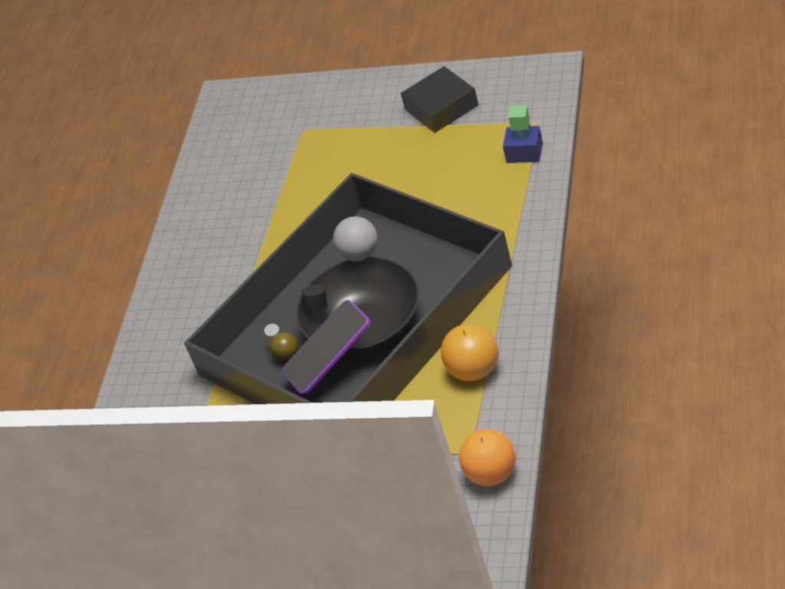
If I'm looking through this camera, how far away is the block at (523, 146)? Use a full sentence. The camera sees the block at (523, 146) at a depth of 2.66 m.
Find the depth of the spot at pixel (172, 8). Use a full sentence. The distance from the camera to the spot at pixel (172, 8) comes out to 4.47 m.
What distance is the box at (439, 99) from the camera at? Use a full sentence. Looking through the camera, the box at (439, 99) is about 2.77 m away.
Tell me how far into the scene the ball at (355, 238) sits, measured from the camera. Use a full sentence. The camera is separated from the ball at (355, 238) by 2.49 m.
Roughly how much farther back than the spot at pixel (549, 446) is the spot at pixel (283, 26)? Use a full sentence. Relative to the camera, the spot at pixel (283, 26) is deeper than the spot at pixel (549, 446) by 1.12 m.
How far does the coin at (271, 330) lie from the point of view of this shot? Use a full sentence. The range from the camera to the coin at (271, 330) is 2.49 m.
What depth would a depth sensor at the camera report for the spot at pixel (748, 42)? Use a full sentence. The range from the camera to the spot at pixel (748, 42) is 3.86 m.
Which sits closer to the camera, the spot at pixel (723, 424) or the spot at pixel (86, 166), in this frame? Use a full sentence. Between the spot at pixel (723, 424) and the spot at pixel (86, 166), the one that comes first in depth is the spot at pixel (723, 424).
